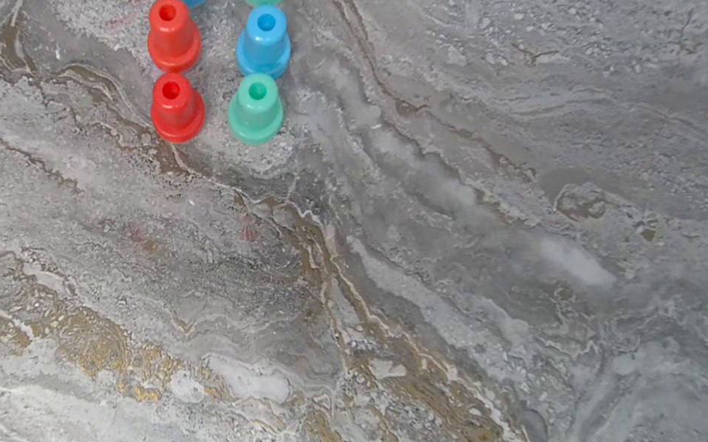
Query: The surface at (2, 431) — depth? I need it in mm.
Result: 199 millimeters
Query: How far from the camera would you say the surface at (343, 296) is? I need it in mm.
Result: 245 millimeters
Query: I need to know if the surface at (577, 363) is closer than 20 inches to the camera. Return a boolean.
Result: True
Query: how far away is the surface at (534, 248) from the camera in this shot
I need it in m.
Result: 0.268 meters
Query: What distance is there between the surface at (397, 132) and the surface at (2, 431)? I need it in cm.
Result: 23.2 centimeters
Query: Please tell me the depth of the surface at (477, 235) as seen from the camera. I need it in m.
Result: 0.263 meters
